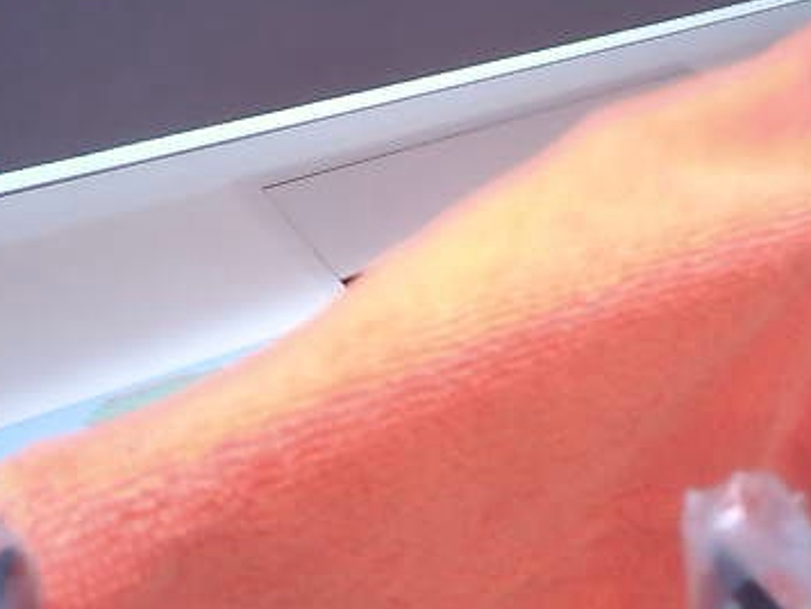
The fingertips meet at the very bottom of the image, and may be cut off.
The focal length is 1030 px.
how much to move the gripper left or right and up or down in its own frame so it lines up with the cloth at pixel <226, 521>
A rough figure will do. 3 cm to the left, 4 cm down
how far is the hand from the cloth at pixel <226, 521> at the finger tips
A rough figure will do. approx. 7 cm
